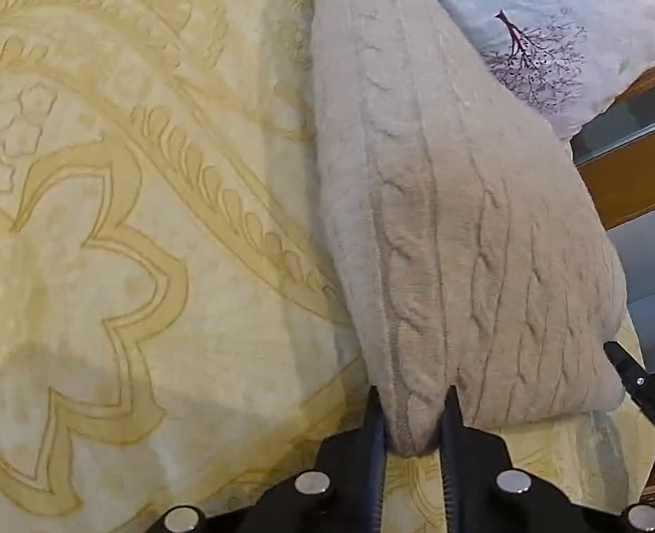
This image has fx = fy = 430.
Between the point at x=196, y=137 and the point at x=234, y=484, how far is it? (Unit: cm) Leave out the unit.
9.8

What distance is the point at x=367, y=279 from the camera at? (Unit: cm) Leave out the unit.
12.0

How far does the point at x=520, y=303 lie from the point of view of this shot? (Unit: cm) Leave out the unit.
14.2

what depth is the point at x=196, y=137 at
(Unit: cm) Leave out the unit.
12.6

Does the gap between the lens and the point at x=388, y=401 exceed 5.9cm? Return a boolean.
true

Tell me the distance between the point at x=388, y=401 and the point at x=520, y=303. (Unit: cm) Leave out the unit.
6.6

